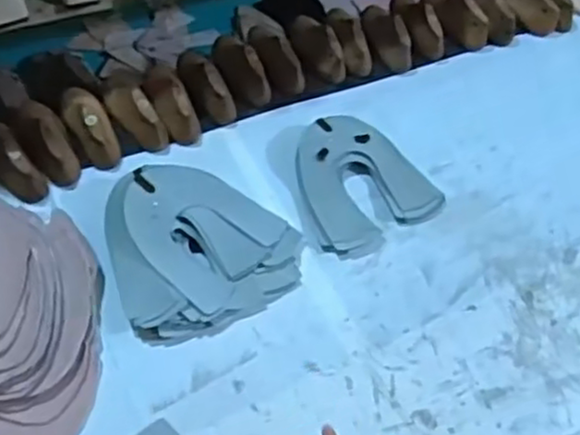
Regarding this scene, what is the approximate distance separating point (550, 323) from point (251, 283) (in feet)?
1.126

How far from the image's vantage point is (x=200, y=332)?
2.466ft

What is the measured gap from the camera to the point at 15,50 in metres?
1.180

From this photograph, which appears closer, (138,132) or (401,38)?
(138,132)

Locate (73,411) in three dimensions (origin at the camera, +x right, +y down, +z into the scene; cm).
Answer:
(-21.4, 19.1, 69.8)

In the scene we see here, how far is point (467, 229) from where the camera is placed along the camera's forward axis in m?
0.870

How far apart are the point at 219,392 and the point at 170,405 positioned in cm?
5.0

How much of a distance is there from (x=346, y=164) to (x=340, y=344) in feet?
0.808

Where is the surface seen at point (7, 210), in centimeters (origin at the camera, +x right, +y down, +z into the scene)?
(-31.5, -0.8, 79.7)

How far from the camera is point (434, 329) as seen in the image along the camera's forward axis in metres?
0.780

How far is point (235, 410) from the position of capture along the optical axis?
712mm

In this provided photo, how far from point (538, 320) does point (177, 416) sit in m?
0.414

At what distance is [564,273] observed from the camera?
837mm

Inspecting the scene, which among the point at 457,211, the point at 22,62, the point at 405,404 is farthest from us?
the point at 22,62

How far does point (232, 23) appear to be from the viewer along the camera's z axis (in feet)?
4.182

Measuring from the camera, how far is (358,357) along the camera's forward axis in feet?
2.472

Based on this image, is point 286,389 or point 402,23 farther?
point 402,23

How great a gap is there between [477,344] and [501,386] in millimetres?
52

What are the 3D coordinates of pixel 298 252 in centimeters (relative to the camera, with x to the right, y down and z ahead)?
(1.0, 4.1, 82.9)

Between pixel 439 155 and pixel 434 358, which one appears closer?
pixel 434 358

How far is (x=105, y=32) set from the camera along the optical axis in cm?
122.9

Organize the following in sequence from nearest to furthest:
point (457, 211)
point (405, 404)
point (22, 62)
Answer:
point (405, 404)
point (457, 211)
point (22, 62)

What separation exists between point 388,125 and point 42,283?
490mm
